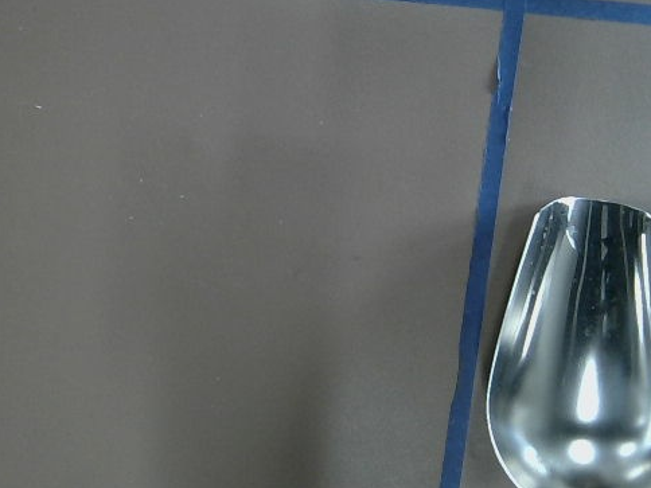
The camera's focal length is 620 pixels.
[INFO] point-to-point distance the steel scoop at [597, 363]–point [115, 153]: 26.4 cm
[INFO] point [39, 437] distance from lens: 33.7 cm
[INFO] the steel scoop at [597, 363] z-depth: 29.7 cm
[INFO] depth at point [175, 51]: 32.2 cm
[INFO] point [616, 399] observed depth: 29.4 cm
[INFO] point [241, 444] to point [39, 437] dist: 11.1 cm
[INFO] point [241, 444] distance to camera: 33.0 cm
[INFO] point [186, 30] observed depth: 32.1 cm
